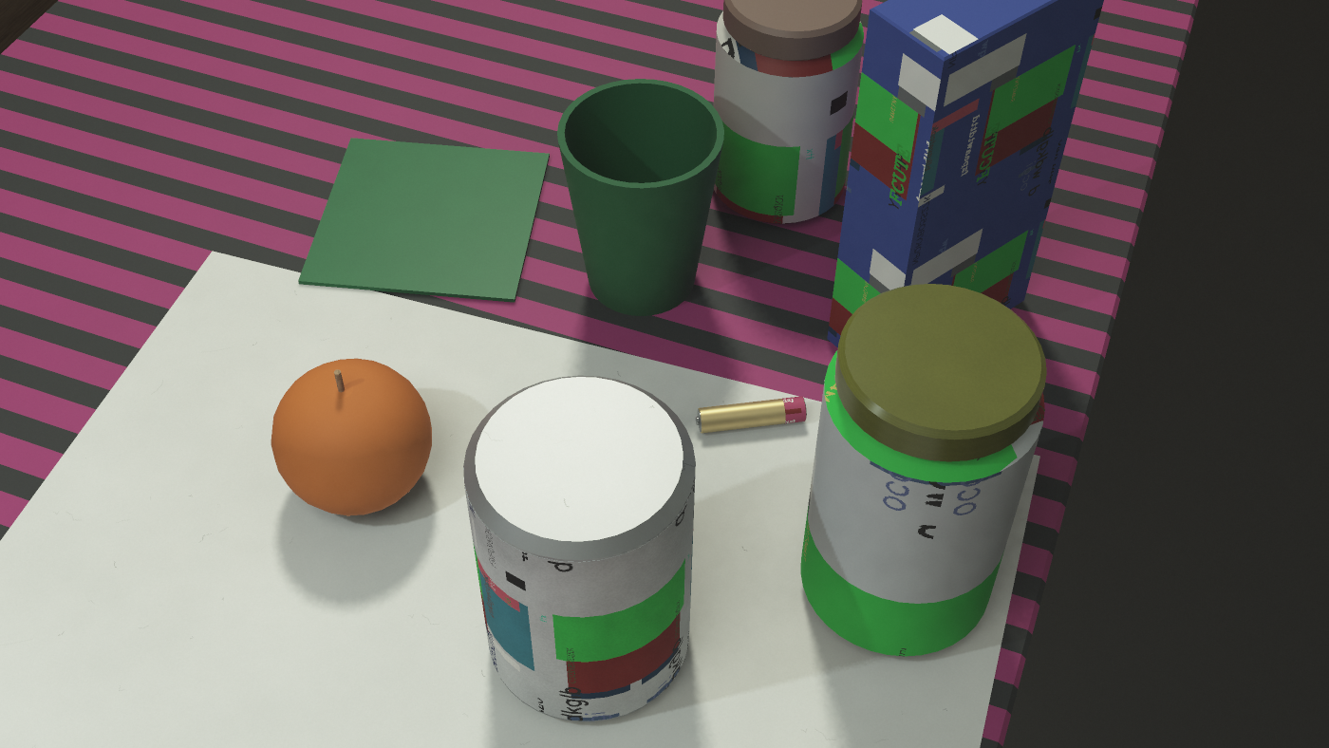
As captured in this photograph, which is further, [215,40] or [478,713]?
[215,40]

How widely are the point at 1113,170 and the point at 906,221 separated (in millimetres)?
209

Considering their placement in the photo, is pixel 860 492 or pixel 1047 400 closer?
pixel 860 492

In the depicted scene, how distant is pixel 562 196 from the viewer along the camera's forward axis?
0.731m

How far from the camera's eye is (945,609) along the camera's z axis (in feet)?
1.780

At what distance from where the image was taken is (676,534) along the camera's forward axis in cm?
48.9

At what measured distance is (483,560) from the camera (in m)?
0.500

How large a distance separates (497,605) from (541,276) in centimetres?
22.0

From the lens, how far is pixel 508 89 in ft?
2.567

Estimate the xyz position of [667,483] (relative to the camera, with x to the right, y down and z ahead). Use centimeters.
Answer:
(0.1, 3.4, 48.4)

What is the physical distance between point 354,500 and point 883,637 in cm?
20.2

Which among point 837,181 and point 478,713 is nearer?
point 478,713

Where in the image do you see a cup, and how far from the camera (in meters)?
(641, 219), 0.626 meters

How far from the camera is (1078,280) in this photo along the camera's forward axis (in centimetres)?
69.7

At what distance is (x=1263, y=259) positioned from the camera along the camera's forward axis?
203.7 cm

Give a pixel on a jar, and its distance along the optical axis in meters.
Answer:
[786, 104], 0.659 meters

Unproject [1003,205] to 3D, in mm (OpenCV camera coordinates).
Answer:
(135, -67, 618)

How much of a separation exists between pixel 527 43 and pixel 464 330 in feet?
0.669

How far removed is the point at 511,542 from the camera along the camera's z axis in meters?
0.474
